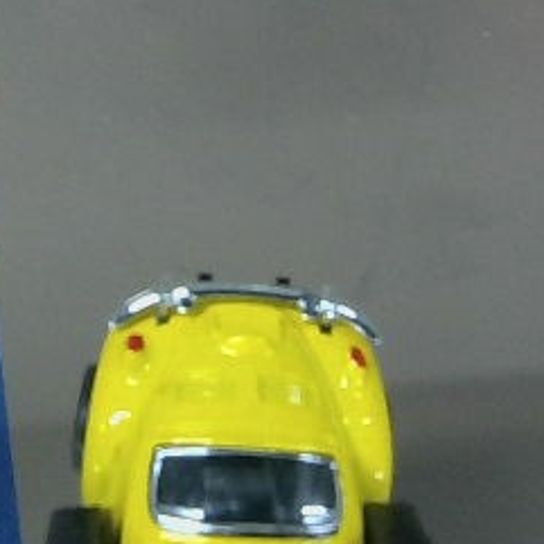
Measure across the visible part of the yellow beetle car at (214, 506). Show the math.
Real size ≈ 4.3 cm
Edges: (91, 506), (362, 506)
Size in pixels = 362 − 91 = 271 px
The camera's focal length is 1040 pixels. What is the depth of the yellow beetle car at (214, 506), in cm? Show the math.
Depth = focal length × real size ÷ size in pixels = 1040 × 4.3 ÷ 271 = 16.5 cm
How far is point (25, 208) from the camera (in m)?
0.308
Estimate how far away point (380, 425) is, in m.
0.162
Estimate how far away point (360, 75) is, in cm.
30.0
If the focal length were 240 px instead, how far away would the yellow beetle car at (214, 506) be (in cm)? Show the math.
Depth = focal length × real size ÷ size in pixels = 240 × 4.3 ÷ 271 = 3.8 cm
